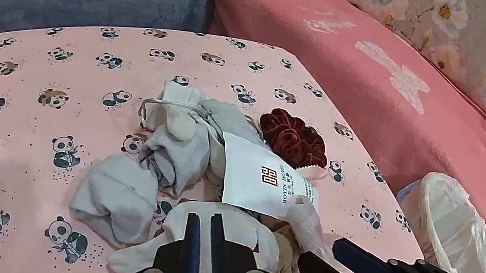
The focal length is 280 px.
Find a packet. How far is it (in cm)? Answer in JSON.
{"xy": [260, 182], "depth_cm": 20.8}
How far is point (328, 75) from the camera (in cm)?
51.6
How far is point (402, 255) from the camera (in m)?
0.255
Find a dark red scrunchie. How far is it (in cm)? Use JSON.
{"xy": [293, 141], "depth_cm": 27.6}
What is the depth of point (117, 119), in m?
0.265
